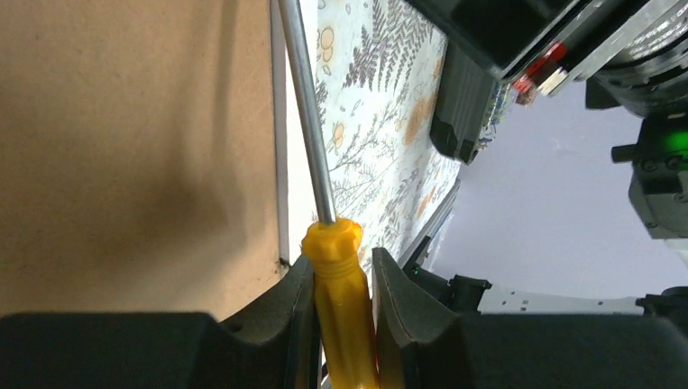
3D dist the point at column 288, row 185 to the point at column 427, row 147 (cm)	32
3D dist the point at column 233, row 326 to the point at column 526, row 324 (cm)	6
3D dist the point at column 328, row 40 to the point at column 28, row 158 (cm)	14
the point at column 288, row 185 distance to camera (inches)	6
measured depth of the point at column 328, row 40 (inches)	7
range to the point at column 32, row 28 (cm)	7
